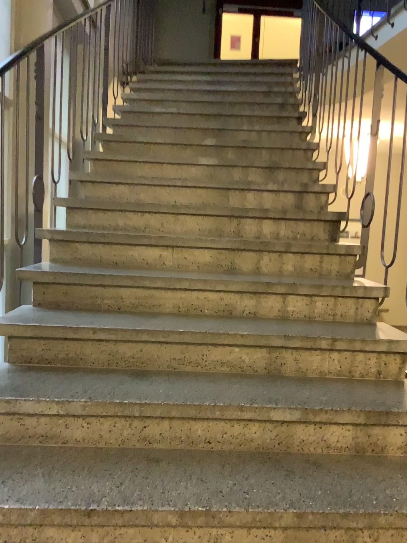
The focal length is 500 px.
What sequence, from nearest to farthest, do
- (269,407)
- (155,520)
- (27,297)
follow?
1. (155,520)
2. (269,407)
3. (27,297)

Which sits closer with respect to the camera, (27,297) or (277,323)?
(277,323)

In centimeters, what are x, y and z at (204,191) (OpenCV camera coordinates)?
(0, -47, 295)

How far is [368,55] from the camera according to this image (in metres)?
2.64

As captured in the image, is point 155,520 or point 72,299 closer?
point 155,520

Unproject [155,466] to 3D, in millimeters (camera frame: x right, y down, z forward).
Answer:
(-145, 580, 1488)

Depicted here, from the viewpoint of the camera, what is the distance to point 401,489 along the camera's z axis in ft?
4.70

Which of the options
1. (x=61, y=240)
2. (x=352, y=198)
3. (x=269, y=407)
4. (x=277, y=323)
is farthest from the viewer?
(x=352, y=198)

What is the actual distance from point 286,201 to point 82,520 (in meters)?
2.14

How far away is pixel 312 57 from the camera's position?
12.9 feet

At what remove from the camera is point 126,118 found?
13.2 ft

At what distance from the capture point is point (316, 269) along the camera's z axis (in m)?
2.39

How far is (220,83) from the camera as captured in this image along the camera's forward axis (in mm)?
4827

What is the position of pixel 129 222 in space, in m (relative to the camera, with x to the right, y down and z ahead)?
(-0.40, -0.27, 2.68)

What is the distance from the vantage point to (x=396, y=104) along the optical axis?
2245 mm

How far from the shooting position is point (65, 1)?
10.4 feet

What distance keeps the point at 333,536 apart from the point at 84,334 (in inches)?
41.8

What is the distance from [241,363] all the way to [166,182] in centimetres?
147

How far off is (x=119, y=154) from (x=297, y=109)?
5.65ft

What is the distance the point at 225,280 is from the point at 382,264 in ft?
2.40

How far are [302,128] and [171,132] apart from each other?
1.06 m

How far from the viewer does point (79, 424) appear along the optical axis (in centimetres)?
160

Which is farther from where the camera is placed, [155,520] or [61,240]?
[61,240]
